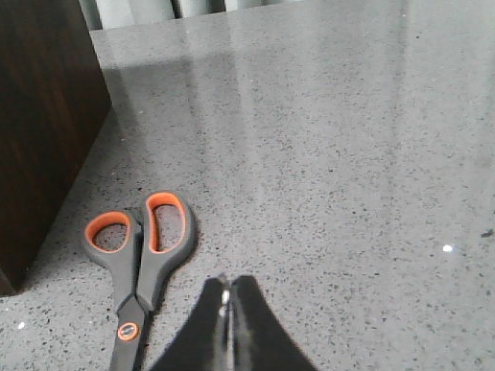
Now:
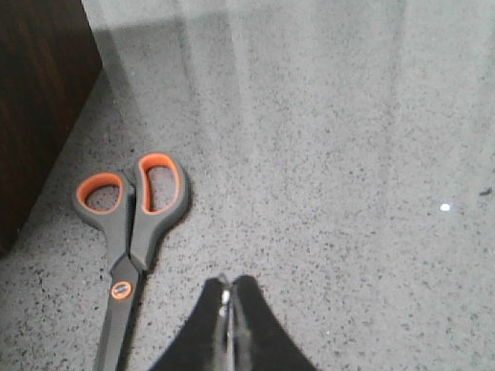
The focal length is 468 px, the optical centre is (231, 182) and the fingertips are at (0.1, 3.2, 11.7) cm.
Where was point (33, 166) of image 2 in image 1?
[43, 205]
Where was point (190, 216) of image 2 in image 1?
[196, 255]
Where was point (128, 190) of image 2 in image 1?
[135, 228]
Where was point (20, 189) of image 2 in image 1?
[30, 228]
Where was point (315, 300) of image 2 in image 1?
[319, 343]
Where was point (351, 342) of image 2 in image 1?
out of view
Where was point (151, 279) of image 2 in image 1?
[157, 320]
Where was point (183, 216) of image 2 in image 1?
[189, 255]
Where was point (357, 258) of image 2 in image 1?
[361, 300]
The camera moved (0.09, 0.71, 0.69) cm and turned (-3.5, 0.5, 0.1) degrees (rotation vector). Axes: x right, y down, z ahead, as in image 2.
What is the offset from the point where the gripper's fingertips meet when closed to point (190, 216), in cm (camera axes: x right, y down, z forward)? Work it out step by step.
Match in image 1: (196, 255)
Lens distortion: small
Without the rotation = (196, 255) rotated by (3.5, -0.5, -0.1) degrees = (192, 226)
Disparity in y = 226 - 216 = 10 px
Pixels from centre = 226 - 182 = 44 px
Depth = (focal length * move down - pixels from centre * move ahead) / disparity = (468 * 0.71 - 44 * 0.69) / 10 = (332.28 - 30.36) / 10 = 301.92 / 10 = 30.2 cm
Right of the camera = (x - centre x) * depth / focal length = (190 - 231) * 30.2 / 468 = -2.6 cm
Down from the camera = (y - centre y) * depth / focal length = (216 - 182) * 30.2 / 468 = 2.2 cm
Offset = (right, down, depth) - fingertips = (-2.6, 2.2, 30.2) - (0.1, 3.2, 11.7) = (-2.7, -1.0, 18.5) cm
Between the fingers? no
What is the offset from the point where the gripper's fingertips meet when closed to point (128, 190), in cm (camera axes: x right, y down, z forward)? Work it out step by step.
Match in image 1: (135, 228)
Lens distortion: small
Without the rotation = (135, 228) rotated by (3.5, -0.5, -0.1) degrees = (131, 199)
Disparity in y = 199 - 190 = 9 px, too small to triangulate
Depth by eye ~ 31.1 cm
Right of the camera = (x - centre x) * depth / focal length = (128 - 231) * 31.1 / 468 = -6.8 cm
Down from the camera = (y - centre y) * depth / focal length = (190 - 182) * 31.1 / 468 = 0.5 cm
Offset = (right, down, depth) - fingertips = (-6.8, 0.5, 31.1) - (0.1, 3.2, 11.7) = (-6.9, -2.7, 19.4) cm
Between the fingers? no
